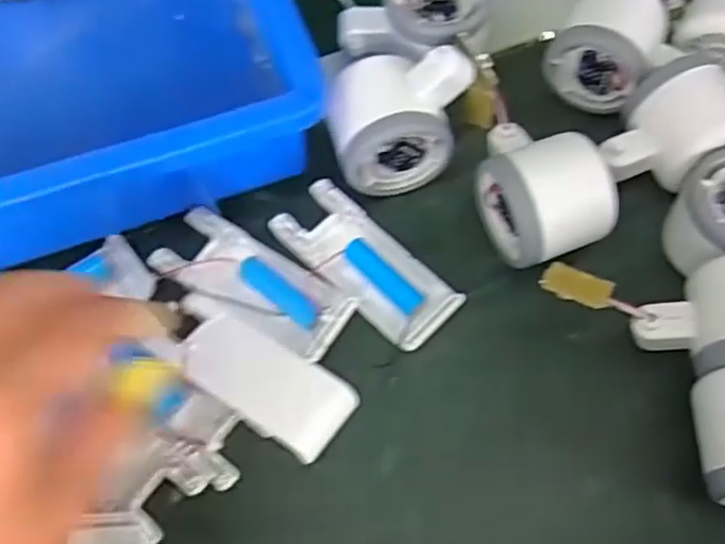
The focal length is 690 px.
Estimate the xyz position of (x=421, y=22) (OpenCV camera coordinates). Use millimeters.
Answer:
(33, -137, 379)

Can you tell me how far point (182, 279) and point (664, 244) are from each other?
0.839 feet

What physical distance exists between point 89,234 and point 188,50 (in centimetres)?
13.3

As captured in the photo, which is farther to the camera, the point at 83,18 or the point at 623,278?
the point at 83,18

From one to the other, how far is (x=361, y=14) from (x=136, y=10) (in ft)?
0.495

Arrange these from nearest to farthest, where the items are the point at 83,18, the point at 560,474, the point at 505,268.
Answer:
the point at 560,474 < the point at 505,268 < the point at 83,18

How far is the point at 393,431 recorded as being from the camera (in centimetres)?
33.9

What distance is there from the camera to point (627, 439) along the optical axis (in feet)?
1.059

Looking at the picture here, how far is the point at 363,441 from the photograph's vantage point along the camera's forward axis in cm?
33.8

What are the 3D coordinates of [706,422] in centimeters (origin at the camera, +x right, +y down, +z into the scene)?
(15.4, 6.8, 29.1)

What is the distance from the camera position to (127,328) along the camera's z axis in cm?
27.8

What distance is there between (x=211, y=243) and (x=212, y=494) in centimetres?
12.8

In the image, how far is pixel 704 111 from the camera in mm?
338

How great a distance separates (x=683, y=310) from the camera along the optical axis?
12.31 inches

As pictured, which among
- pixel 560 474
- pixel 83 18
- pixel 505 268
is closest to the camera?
pixel 560 474

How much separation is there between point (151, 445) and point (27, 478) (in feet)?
0.403

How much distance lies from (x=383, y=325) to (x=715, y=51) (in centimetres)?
24.4

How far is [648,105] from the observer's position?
13.89 inches

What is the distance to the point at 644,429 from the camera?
0.322 m

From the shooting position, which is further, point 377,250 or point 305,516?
point 377,250

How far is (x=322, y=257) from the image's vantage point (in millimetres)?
371

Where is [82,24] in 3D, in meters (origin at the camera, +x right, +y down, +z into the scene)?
(-0.170, -0.152, 0.453)
